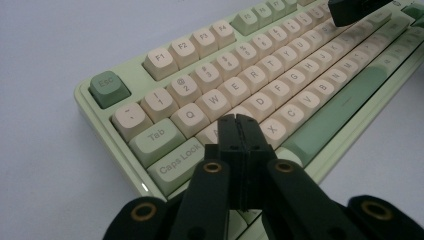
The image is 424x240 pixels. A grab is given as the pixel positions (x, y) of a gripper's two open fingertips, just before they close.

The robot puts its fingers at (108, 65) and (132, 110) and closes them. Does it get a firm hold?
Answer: No

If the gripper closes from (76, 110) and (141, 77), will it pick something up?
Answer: Yes

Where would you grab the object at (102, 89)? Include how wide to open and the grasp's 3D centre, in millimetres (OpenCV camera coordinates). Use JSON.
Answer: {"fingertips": [[78, 107], [136, 76]], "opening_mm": 39, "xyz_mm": [-64, -18, 134]}

